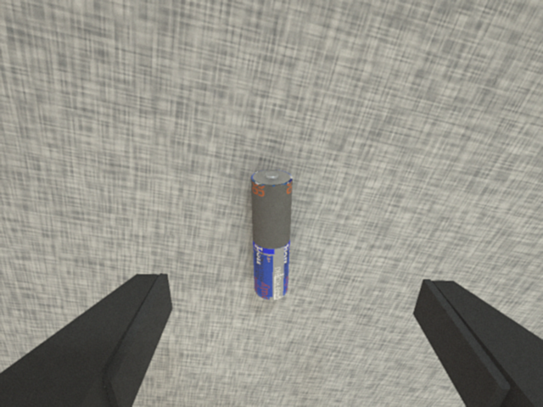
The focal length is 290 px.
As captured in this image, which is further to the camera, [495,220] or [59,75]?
[495,220]

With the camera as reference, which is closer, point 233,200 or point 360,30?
point 360,30

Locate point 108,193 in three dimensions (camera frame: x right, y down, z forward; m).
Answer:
(-0.077, -0.005, 0.139)

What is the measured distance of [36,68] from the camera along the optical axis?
0.11 meters

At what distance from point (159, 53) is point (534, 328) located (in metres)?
0.28

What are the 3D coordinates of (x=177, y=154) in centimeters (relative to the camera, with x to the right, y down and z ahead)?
(-4.2, -2.2, 13.1)

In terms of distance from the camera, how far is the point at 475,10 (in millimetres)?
110

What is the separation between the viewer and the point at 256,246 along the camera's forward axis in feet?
0.46

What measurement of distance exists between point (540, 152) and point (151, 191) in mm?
184

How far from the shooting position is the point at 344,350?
20.2cm

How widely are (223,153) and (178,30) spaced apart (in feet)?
0.16

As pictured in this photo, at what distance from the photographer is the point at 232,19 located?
0.11 metres

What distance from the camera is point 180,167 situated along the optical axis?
13.4 centimetres

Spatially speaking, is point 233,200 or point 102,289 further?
point 102,289

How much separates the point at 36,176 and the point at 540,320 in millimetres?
305

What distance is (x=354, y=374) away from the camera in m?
0.22

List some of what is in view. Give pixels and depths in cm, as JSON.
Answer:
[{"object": "battery", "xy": [271, 231], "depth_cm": 13.1}]

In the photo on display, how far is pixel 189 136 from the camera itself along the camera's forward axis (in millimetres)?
128
